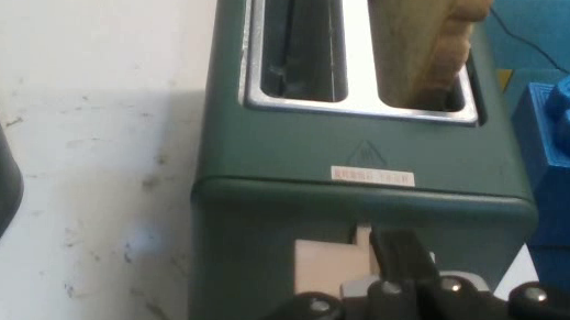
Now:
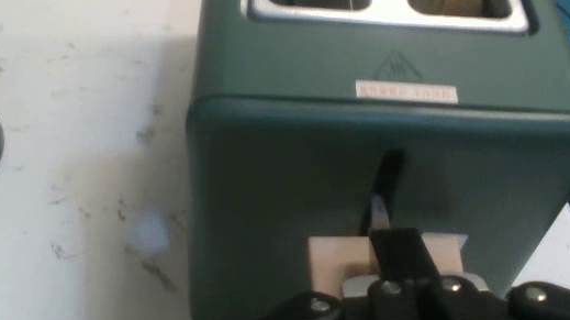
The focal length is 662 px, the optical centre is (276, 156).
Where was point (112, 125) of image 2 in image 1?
[121, 174]
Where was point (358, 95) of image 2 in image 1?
[333, 178]
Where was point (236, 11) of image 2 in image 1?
[234, 100]
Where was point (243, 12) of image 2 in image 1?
[240, 101]
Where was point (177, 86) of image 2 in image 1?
[180, 137]
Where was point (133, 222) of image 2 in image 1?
[138, 265]
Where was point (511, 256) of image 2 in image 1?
hidden
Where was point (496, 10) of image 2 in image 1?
[454, 102]
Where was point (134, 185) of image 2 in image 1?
[139, 230]
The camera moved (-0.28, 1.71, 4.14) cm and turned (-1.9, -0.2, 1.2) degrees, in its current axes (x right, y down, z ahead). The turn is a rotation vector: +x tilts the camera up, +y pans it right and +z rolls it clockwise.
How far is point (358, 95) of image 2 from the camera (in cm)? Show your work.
Same point in image 1: (333, 178)
Lens distortion: small
Corrected for the turn = (333, 178) rotated by (1.9, 0.2, -1.2) degrees = (336, 155)
Shift in y = 155 - 95 = 60 px
Pixels from centre = 155 - 156 = -1 px
Depth = (focal length * move down - pixels from centre * move ahead) / shift = (662 * 1.71 - (-1) * 4.14) / 60 = (1132.02 - (-4.14)) / 60 = 1136.16 / 60 = 18.9 cm
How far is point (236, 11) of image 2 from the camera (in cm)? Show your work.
Same point in image 1: (234, 100)
Lens distortion: small
Corrected for the turn = (234, 100) rotated by (1.9, 0.2, -1.2) degrees = (235, 79)
Shift in y = 79 - 11 = 68 px
Pixels from centre = 79 - 156 = -77 px
Depth = (focal length * move down - pixels from centre * move ahead) / shift = (662 * 1.71 - (-77) * 4.14) / 68 = (1132.02 - (-318.78)) / 68 = 1450.8 / 68 = 21.3 cm
